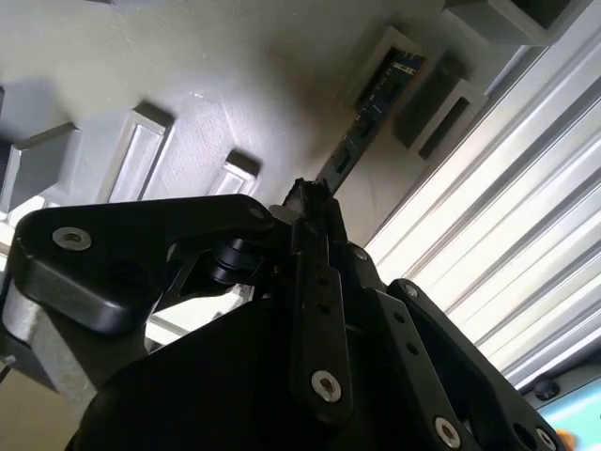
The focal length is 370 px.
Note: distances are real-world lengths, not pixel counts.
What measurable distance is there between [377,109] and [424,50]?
0.142 ft

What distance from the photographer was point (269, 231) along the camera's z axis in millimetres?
113

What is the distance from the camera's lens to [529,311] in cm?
24.3

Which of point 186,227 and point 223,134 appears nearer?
point 186,227

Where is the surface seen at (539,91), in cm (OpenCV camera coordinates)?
(11.6, -6.4, 17.7)

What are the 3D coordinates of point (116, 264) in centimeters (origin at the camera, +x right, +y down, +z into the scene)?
(-3.6, 0.8, 7.2)

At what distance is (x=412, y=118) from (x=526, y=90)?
0.06 meters

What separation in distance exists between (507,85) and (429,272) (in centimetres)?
11.1

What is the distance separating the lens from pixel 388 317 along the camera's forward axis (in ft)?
0.29

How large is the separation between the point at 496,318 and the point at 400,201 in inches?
4.42

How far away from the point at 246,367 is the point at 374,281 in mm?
54

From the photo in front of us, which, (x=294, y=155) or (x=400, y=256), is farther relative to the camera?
(x=400, y=256)

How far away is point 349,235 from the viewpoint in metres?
0.20

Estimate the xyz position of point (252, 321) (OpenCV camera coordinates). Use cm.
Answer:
(-1.0, 2.1, 8.1)

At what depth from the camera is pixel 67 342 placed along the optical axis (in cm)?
6.3

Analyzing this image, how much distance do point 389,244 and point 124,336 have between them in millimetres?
172

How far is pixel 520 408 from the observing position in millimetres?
81

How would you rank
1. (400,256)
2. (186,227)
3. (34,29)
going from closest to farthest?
1. (186,227)
2. (34,29)
3. (400,256)

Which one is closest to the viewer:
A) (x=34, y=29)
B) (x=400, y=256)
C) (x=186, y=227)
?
(x=186, y=227)

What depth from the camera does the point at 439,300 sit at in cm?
23.8

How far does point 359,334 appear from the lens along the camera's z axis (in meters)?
0.09

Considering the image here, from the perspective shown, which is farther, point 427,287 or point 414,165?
point 427,287

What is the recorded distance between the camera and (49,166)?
6.84 inches
